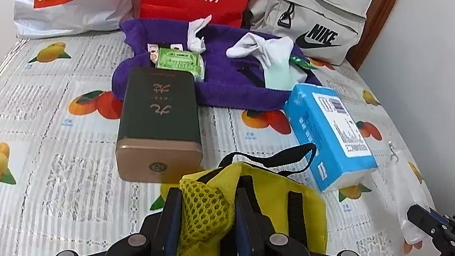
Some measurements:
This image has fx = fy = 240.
Question: In a depth map coloured red for near and blue for far, would the beige Nike pouch be redder than the blue tissue pack at pixel [330, 133]?
Answer: No

Question: Starting from the centre of the picture, which direction leads toward the beige Nike pouch, left or right?
Answer: Right

Question: Facing the camera, which way do I nudge the green tissue pack at pixel [179, 62] so it gets nearer the beige Nike pouch, my left or right?
Answer: Left

Question: Which sideways nudge to the blue tissue pack at pixel [330, 133] is the risky one with the green tissue pack at pixel [179, 62] nearby, left or right from the camera's view?
Answer: Left

Question: Moving the dark green box at pixel [158, 118] away from the photo's centre by pushing: which side is the pusher on, right or left?
Answer: Right

Question: On a centred gripper, which side is a bumper pad against the blue tissue pack at pixel [330, 133] least needed, right or left?
Answer: Left

